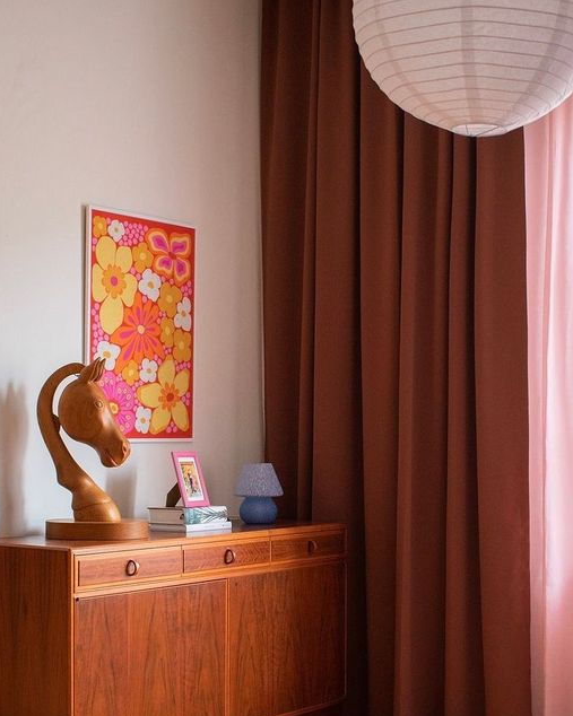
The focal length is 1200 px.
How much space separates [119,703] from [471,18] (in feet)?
6.85

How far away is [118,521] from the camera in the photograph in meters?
3.40

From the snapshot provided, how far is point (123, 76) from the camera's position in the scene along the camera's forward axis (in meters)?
3.94

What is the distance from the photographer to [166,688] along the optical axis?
11.1 ft

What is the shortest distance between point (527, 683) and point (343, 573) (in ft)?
2.34

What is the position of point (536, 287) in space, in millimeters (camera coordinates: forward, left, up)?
(3941, -824, 233)

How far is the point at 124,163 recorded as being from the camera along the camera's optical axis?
393cm

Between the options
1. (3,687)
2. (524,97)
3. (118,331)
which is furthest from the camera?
(118,331)

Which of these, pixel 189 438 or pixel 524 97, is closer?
pixel 524 97

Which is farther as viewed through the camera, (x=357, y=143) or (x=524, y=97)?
(x=357, y=143)

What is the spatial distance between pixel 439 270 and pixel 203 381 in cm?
91

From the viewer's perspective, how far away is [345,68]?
167 inches

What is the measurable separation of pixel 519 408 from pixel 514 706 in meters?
0.95

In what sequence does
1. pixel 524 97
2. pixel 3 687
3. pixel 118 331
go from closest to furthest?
pixel 524 97
pixel 3 687
pixel 118 331

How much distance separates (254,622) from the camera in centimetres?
369

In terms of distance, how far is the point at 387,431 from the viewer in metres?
4.09

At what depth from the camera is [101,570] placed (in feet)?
10.5

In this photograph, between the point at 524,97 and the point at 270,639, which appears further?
the point at 270,639

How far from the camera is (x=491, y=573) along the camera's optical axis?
3834 millimetres

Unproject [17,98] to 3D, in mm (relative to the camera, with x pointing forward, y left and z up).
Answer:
(3572, 796, 767)

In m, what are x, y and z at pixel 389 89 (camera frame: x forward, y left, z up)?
(2.17, -0.19, 0.48)

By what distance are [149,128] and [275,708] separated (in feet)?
6.39

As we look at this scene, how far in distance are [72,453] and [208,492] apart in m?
0.66
